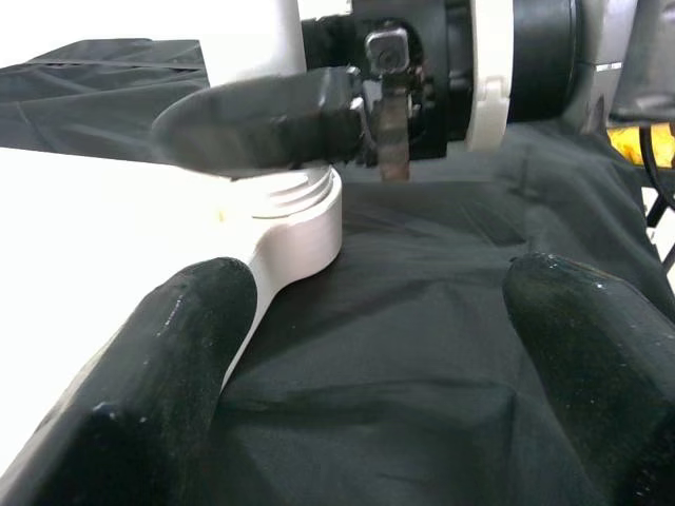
- What depth does the camera see the point at [468, 469] at? Tell me briefly.
- 15.6 centimeters, roughly.
- which is deeper the point at [486, 389] or the point at [219, 258]
Tell me briefly.
- Looks like the point at [486, 389].
- Of the point at [226, 51] and the point at [649, 361], which one is farther from the camera? Tell me briefly.
- It's the point at [226, 51].
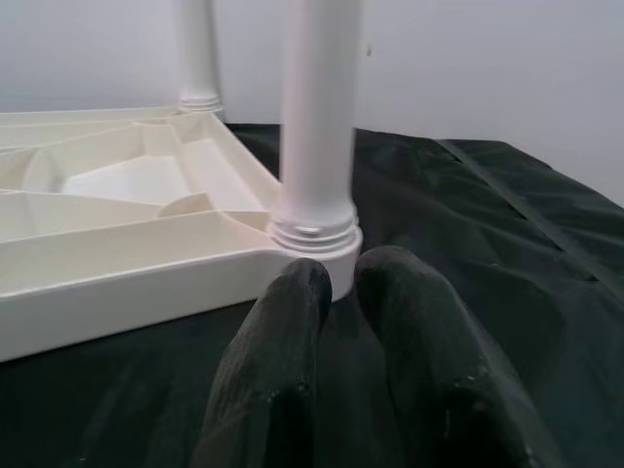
- What depth does the camera see the point at [524, 253] at? Tell me briefly.
- 26.0 centimeters, roughly.
- which is deeper the point at [420, 172] or the point at [146, 214]
Tell me briefly.
- Looks like the point at [420, 172].
- Of the point at [183, 35] and the point at [229, 146], which one is farther from the camera? Tell me briefly.
- It's the point at [183, 35].
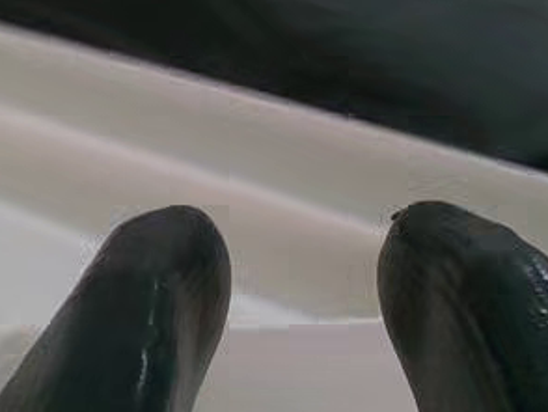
- What depth does the camera see the point at [92, 280] at? Tell me briefly.
- 7.3 centimeters, roughly.
- which is deeper the point at [530, 375] or the point at [448, 207]
Tell me briefly.
- Looks like the point at [448, 207].
- Of the point at [498, 358] and the point at [189, 226], which one is farther from the camera? Tell me briefly.
- It's the point at [189, 226].
